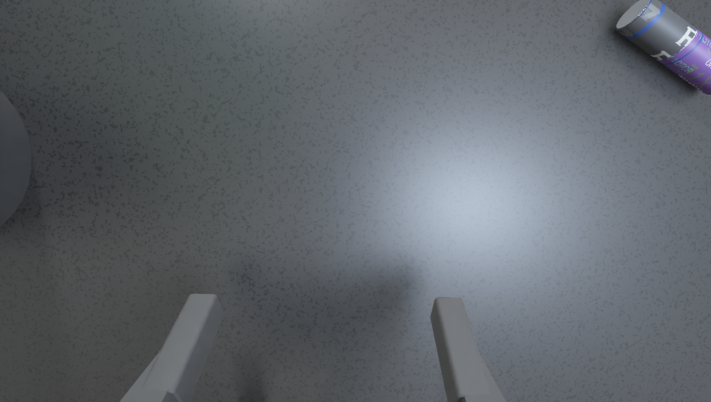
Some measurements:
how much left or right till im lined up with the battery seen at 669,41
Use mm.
136 mm right

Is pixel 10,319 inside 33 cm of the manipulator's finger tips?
yes

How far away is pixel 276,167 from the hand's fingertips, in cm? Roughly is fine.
6 cm

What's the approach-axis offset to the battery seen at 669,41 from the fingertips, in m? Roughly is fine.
0.07 m

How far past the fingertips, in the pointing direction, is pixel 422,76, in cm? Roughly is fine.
7 cm

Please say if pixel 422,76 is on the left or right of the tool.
right

